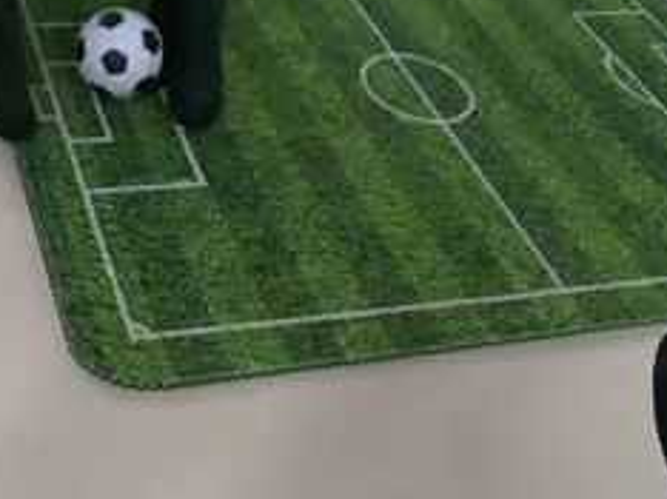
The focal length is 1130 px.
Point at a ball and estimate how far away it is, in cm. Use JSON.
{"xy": [118, 47], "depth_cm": 28.5}
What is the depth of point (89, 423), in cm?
21.4
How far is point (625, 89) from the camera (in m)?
0.334
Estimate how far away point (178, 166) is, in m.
0.275
